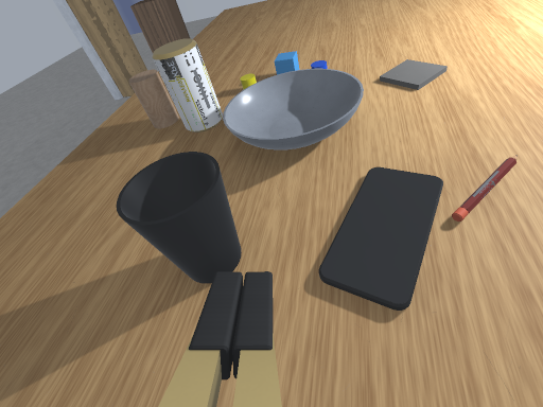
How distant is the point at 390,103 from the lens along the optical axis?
1.357ft

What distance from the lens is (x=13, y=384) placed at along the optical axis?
240 mm

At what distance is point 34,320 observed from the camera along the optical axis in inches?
11.06

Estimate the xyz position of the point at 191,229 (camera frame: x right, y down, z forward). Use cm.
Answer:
(-5.6, 1.8, 20.6)

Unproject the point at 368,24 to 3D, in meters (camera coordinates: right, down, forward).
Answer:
(0.220, -0.405, 0.664)

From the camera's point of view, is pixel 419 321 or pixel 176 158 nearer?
pixel 419 321

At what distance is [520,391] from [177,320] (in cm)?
23.6

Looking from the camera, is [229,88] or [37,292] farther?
[229,88]

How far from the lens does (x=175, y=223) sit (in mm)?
195

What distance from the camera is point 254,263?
0.272 meters

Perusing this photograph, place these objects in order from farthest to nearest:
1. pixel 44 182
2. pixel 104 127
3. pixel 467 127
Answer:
pixel 104 127 > pixel 44 182 > pixel 467 127

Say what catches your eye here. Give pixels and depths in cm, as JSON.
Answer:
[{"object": "phone", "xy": [384, 237], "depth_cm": 25.1}, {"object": "cylinder", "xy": [154, 99], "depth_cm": 48.2}, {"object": "can", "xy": [189, 84], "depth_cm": 42.0}, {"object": "cup", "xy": [192, 229], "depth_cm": 20.6}, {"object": "pencil", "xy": [484, 189], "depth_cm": 26.4}, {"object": "bowl", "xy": [294, 108], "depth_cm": 45.3}]

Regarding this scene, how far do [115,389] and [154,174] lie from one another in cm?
16.7

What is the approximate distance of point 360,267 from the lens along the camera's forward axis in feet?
0.776

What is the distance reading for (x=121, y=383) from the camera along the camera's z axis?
22.1 cm

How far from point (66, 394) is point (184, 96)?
368 millimetres

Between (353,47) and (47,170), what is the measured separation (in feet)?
7.340

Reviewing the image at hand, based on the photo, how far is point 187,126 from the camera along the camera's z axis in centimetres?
47.5
